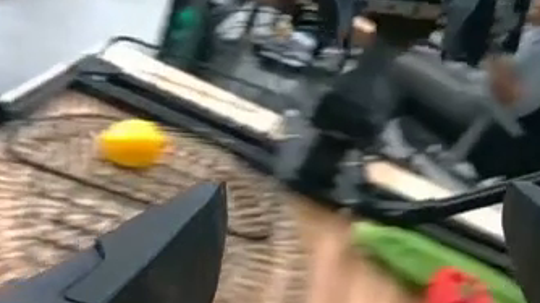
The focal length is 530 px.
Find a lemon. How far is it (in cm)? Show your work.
Location: (133, 141)
Endpoints: (99, 144), (165, 144)
Apparent size = 165 - 99 = 66 px
Physical size ≈ 7.4 cm
Depth = focal length × physical size / apparent size = 530 × 7.4 / 66 = 59.4 cm
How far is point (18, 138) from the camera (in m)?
0.580
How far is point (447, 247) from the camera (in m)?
0.745
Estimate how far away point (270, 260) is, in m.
0.582
